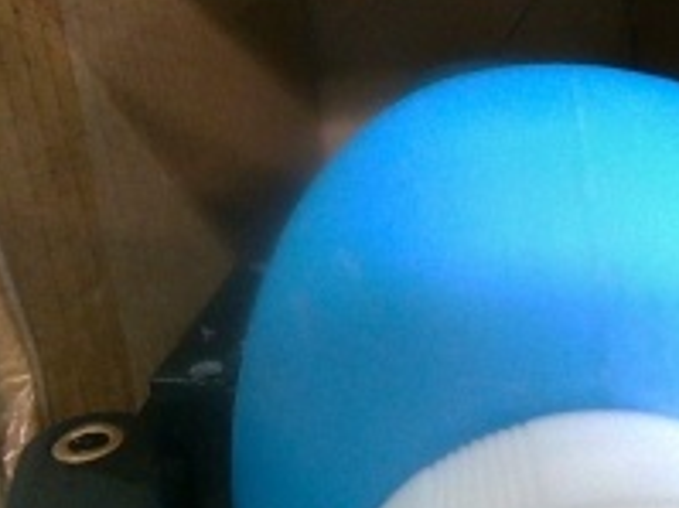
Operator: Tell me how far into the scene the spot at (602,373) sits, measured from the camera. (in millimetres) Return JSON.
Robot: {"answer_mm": 62}
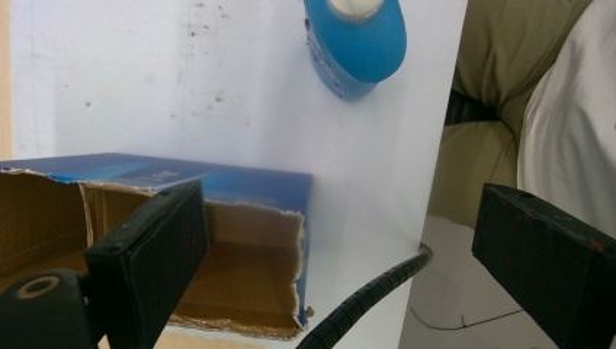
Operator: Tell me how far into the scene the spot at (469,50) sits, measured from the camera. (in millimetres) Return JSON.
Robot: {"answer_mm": 499}
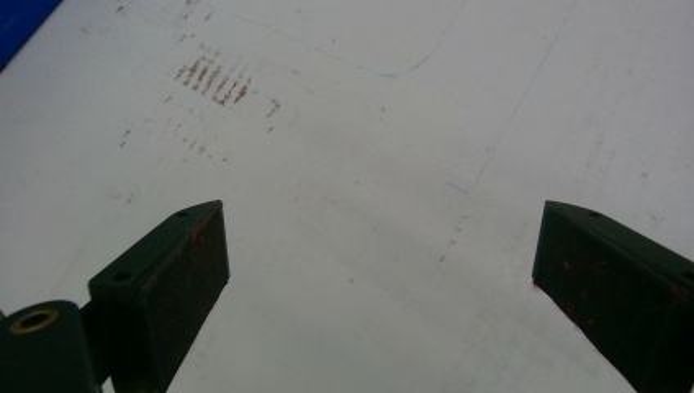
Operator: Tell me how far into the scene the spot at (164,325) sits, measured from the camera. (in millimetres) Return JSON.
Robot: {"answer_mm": 65}
